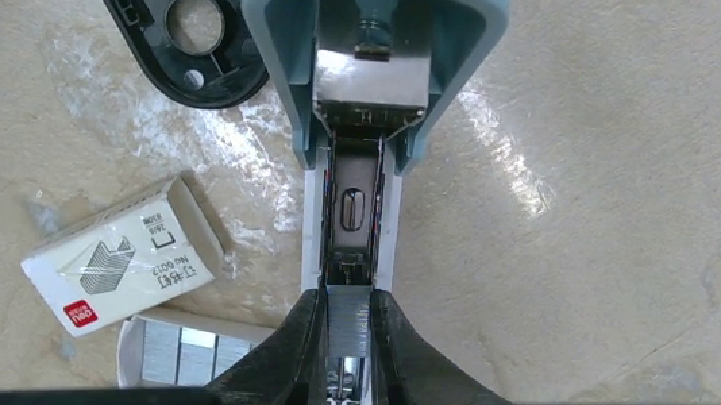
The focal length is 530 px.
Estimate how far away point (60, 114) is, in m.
0.163
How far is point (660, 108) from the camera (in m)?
0.163
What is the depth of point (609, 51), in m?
0.157
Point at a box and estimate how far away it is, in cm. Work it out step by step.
Location: (147, 250)
Edge pixels: (44, 300), (206, 221)
Size in pixels = √((206 - 44)² + (300 - 221)²) = 180 px
Actual size ≈ 5.6 cm
Distance from the camera = focal length · actual size / size in pixels = 530 · 5.6 / 180 = 16.5 cm
